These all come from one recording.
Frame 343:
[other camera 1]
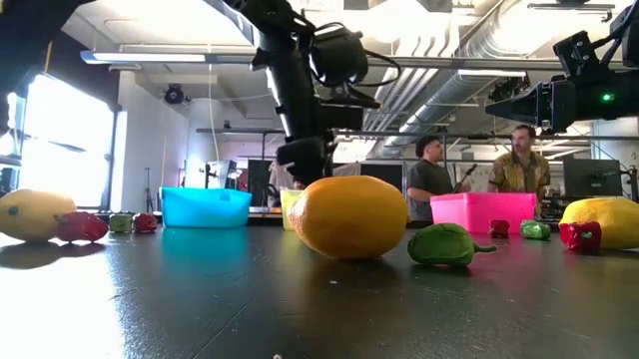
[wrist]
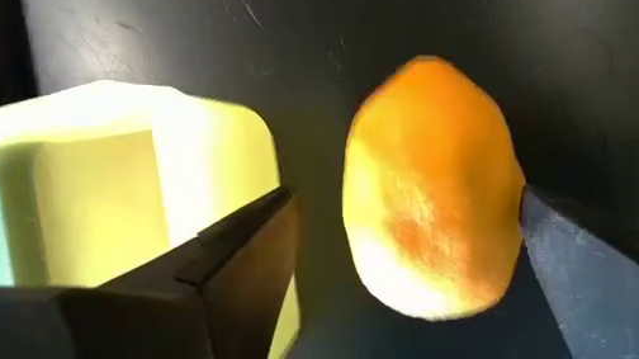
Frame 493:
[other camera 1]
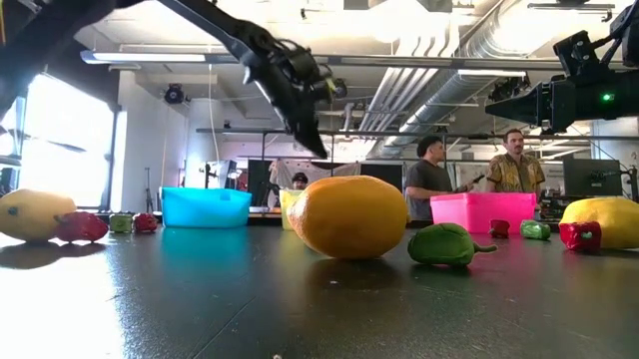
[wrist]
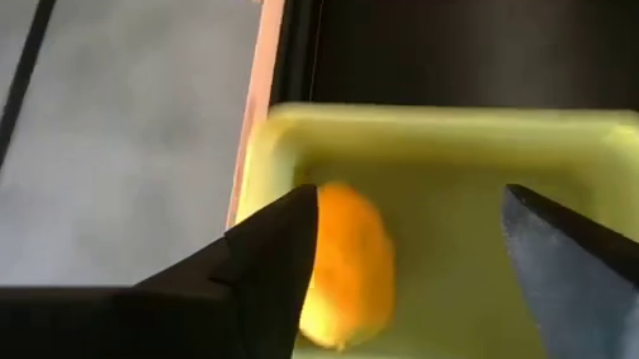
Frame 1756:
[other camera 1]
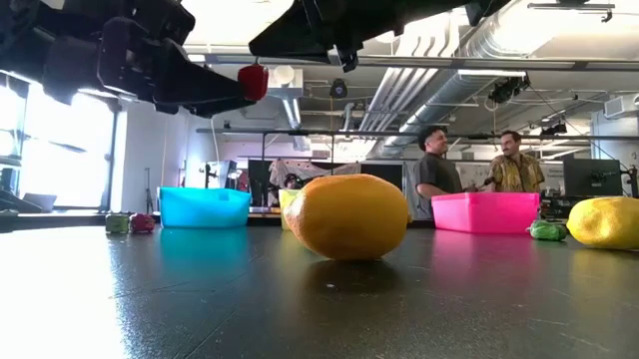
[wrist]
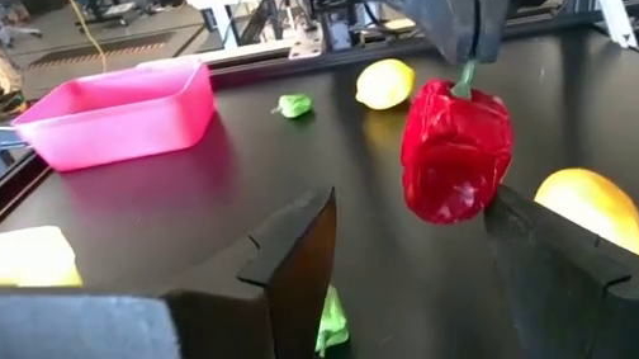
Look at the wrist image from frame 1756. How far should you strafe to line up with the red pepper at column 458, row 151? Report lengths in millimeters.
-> right: 8 mm
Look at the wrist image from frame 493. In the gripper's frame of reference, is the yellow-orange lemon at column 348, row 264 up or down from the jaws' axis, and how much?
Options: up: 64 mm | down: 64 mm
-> down: 64 mm
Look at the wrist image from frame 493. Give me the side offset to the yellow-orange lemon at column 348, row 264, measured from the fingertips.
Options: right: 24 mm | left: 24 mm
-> left: 24 mm
